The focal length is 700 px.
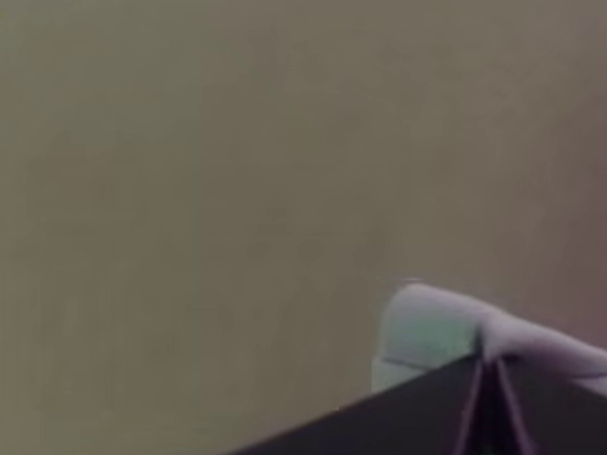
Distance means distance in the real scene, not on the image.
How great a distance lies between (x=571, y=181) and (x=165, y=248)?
110mm

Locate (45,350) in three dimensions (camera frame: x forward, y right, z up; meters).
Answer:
(0.195, -0.077, -0.036)

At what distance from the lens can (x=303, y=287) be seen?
7.02 inches

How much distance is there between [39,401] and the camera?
192 millimetres

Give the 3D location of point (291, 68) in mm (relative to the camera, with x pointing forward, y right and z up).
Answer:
(196, -4, 45)

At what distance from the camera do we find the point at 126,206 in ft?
0.653

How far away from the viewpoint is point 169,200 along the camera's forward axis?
196mm

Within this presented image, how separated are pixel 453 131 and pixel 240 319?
7.4cm

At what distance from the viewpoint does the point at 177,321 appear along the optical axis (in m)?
0.186

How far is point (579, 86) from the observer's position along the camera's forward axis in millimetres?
171

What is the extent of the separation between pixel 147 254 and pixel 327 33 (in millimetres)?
80

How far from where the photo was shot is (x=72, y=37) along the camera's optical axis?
8.79 inches

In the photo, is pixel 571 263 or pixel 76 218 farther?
pixel 76 218

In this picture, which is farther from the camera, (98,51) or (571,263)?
(98,51)

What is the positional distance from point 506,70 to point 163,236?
0.341ft

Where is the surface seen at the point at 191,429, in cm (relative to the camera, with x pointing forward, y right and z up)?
(17.7, -3.1, -5.2)

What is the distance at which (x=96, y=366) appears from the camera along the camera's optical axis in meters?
0.189

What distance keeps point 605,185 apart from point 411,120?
54mm

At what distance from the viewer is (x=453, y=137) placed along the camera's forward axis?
17.7cm

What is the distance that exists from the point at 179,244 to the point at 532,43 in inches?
4.36
